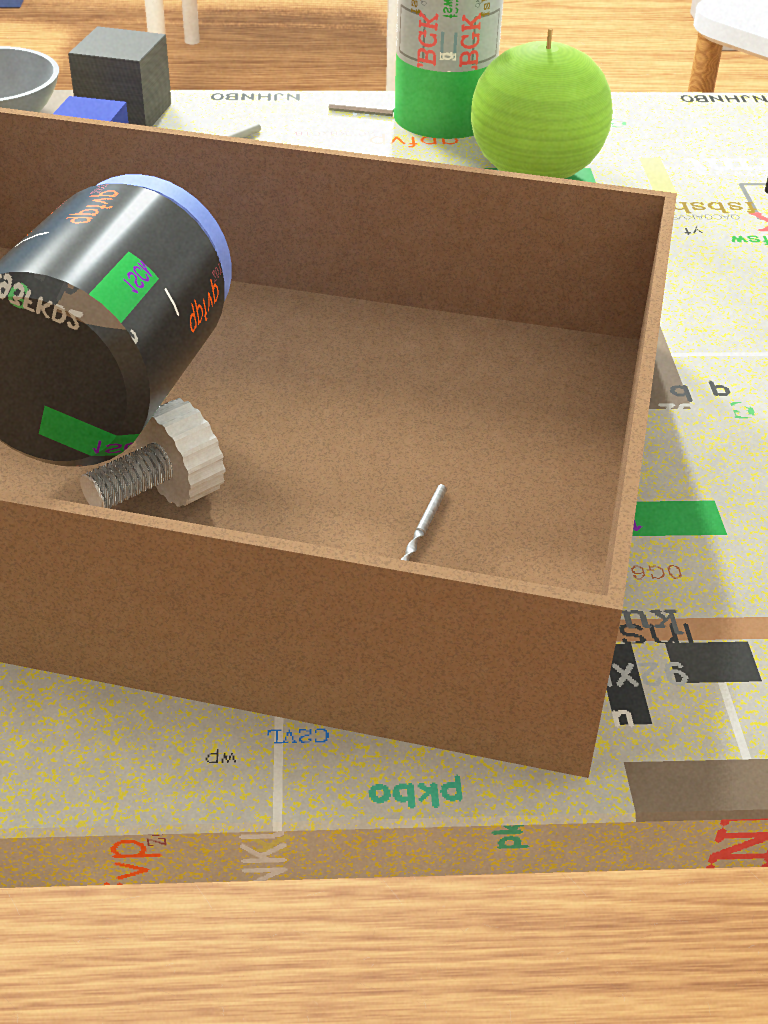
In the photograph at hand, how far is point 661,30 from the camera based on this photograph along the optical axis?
2.573m

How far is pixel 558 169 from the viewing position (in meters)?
0.701

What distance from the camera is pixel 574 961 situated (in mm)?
1039

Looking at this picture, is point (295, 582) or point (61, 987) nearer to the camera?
point (295, 582)

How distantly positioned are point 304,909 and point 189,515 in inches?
25.65

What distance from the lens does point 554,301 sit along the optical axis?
60.2 centimetres

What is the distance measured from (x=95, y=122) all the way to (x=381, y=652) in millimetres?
324

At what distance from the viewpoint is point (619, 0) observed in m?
2.695

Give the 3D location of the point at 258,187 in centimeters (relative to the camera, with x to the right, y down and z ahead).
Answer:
(-5.7, -14.8, 59.9)

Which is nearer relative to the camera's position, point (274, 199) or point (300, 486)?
point (300, 486)

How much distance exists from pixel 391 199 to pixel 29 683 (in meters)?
0.275

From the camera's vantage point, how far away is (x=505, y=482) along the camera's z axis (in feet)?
1.714

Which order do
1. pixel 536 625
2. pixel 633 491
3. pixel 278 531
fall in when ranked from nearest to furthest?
pixel 536 625 → pixel 633 491 → pixel 278 531

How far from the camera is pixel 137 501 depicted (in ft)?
1.666

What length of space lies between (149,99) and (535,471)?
0.376 metres

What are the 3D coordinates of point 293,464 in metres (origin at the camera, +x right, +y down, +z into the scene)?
(-0.036, -0.019, 0.528)

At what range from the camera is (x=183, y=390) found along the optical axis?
56.5cm
